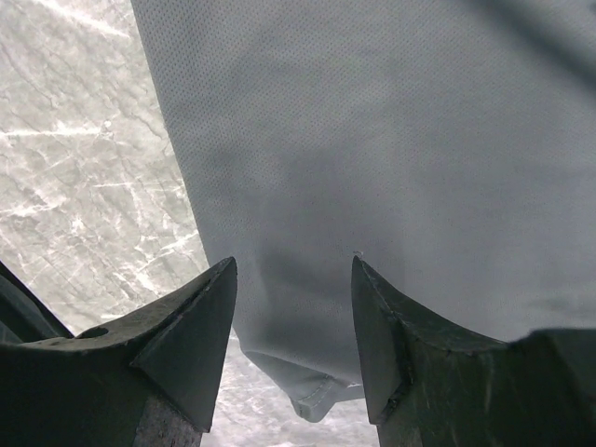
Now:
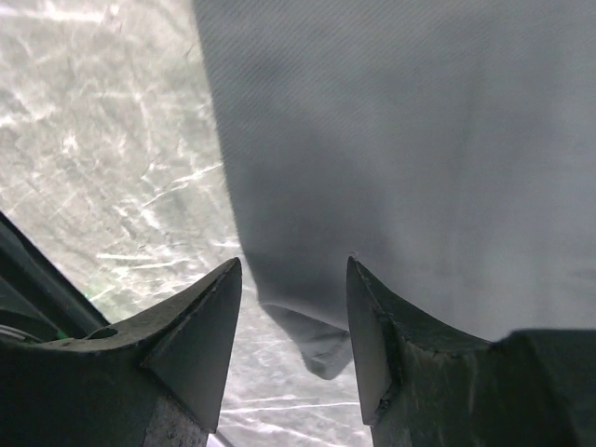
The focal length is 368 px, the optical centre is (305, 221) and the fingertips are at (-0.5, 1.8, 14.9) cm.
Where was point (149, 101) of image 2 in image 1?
[137, 187]
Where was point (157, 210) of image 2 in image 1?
[150, 274]
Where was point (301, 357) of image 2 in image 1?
[290, 402]
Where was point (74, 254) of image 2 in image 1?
[82, 316]
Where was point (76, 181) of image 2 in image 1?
[83, 254]
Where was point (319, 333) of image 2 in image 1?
[302, 376]
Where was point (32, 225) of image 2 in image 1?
[47, 294]
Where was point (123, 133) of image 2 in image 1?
[118, 213]
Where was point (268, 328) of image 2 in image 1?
[257, 375]
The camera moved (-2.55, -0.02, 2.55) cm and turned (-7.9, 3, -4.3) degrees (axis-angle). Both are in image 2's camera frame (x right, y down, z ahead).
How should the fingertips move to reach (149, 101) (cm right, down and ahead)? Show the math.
Same point in image 1: (137, 187)
Lens distortion: small
With the camera's turn undone = (137, 187) rotated by (7.9, -3, 4.3) degrees = (114, 119)
Parallax in x = 114 - 149 = -35 px
Pixels from centre = 114 - 305 = -191 px
Depth = (focal length × move right - pixels from centre × move ahead) / parallax = (368 × (-2.55) - (-191) × 2.55) / (-35) = (-938.4 - (-487.05)) / (-35) = -451.35 / (-35) = 12.9 cm
Right of the camera = (x - centre x) × depth / focal length = (149 - 305) × 12.9 / 368 = -5.5 cm
Down from the camera = (y - centre y) × depth / focal length = (101 - 221) × 12.9 / 368 = -4.2 cm
From the fingertips = (right, down, depth) - fingertips = (-5.5, -4.2, 12.9) - (-0.5, 1.8, 14.9) = (-5.0, -6.0, -2.0) cm
Between the fingers? no
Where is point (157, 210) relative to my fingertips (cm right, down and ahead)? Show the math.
Same point in image 1: (150, 274)
Lens distortion: small
With the camera's turn undone = (150, 274) rotated by (7.9, -3, 4.3) degrees = (126, 211)
Parallax in x = 126 - 157 = -31 px
Pixels from centre = 126 - 305 = -179 px
Depth = (focal length × move right - pixels from centre × move ahead) / parallax = (368 × (-2.55) - (-179) × 2.55) / (-31) = (-938.4 - (-456.45)) / (-31) = -481.95 / (-31) = 15.5 cm
Right of the camera = (x - centre x) × depth / focal length = (157 - 305) × 15.5 / 368 = -6.2 cm
Down from the camera = (y - centre y) × depth / focal length = (210 - 221) × 15.5 / 368 = -0.5 cm
From the fingertips = (right, down, depth) - fingertips = (-6.2, -0.5, 15.5) - (-0.5, 1.8, 14.9) = (-5.7, -2.3, 0.6) cm
Between the fingers? no
